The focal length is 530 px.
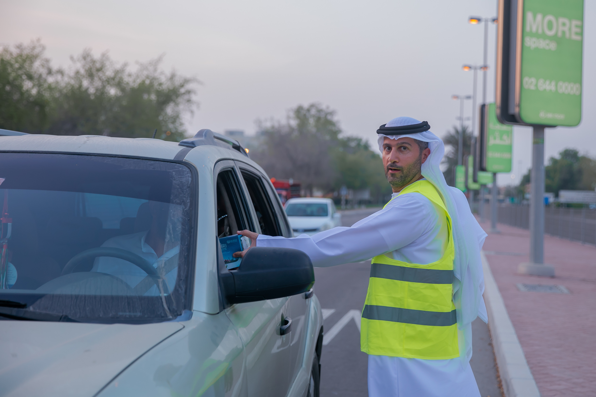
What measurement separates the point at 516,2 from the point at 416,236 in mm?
11247

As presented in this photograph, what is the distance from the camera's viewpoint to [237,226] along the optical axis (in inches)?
115

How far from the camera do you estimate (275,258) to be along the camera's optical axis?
6.16 feet

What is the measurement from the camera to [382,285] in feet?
7.91

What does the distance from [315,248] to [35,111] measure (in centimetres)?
2984

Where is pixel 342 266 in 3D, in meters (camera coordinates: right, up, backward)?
(1.17, -1.81, -14.11)

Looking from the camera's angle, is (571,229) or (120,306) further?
(571,229)

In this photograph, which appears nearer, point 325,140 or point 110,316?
point 110,316

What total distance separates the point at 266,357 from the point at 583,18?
1280cm

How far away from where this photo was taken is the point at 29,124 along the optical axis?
28688mm

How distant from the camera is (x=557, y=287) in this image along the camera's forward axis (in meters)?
10.4

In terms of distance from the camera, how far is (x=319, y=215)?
695 inches

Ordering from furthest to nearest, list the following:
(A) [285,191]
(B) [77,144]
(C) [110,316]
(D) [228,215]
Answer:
(A) [285,191] > (D) [228,215] > (B) [77,144] > (C) [110,316]

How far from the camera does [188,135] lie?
1806 inches

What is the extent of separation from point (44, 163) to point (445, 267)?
1779 mm

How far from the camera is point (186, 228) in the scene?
1.97 meters

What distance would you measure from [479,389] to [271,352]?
3091 mm

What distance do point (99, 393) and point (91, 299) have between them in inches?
21.0

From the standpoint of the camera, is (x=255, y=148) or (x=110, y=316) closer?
(x=110, y=316)

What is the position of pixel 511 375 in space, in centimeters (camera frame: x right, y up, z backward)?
(186, -154, -460)

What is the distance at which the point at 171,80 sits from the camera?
42969mm

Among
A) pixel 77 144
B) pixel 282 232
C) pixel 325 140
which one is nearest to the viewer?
pixel 77 144

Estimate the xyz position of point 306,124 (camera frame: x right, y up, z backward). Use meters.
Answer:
(1.24, 10.63, -76.38)
